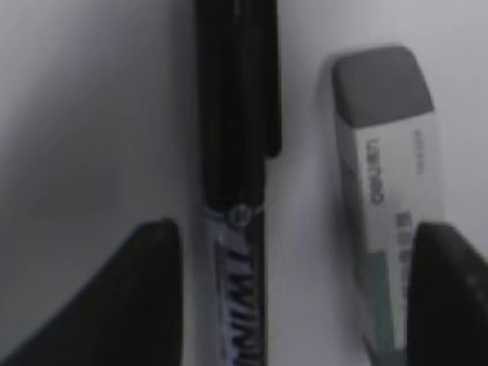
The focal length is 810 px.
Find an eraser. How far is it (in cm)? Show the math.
Location: (386, 115)
Edge pixels: (349, 227), (442, 218)
Apparent size = √((442 − 349)² + (227 − 218)²) = 93 px
Physical size ≈ 1.7 cm
Depth = focal length × physical size ÷ apparent size = 810 × 1.7 ÷ 93 = 14.8 cm
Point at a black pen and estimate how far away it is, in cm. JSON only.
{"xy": [239, 90], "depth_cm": 13.2}
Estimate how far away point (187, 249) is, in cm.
14.6
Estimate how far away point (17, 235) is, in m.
0.136
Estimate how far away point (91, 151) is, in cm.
13.5
